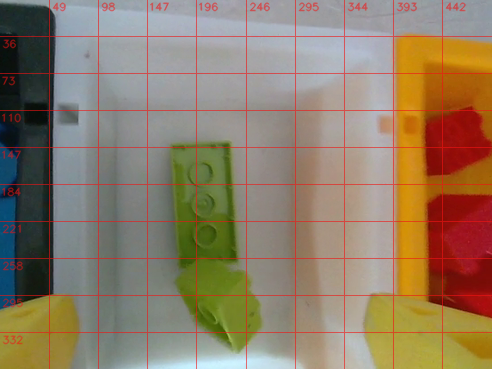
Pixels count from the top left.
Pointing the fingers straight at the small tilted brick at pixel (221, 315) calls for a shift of 0.1 centimetres right and 4.3 centimetres down.
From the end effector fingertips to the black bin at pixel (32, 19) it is 10.5 centimetres.
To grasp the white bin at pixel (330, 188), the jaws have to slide right.
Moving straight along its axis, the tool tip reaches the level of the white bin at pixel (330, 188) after 7.3 centimetres.
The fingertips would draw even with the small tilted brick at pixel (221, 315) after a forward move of 3.9 centimetres.
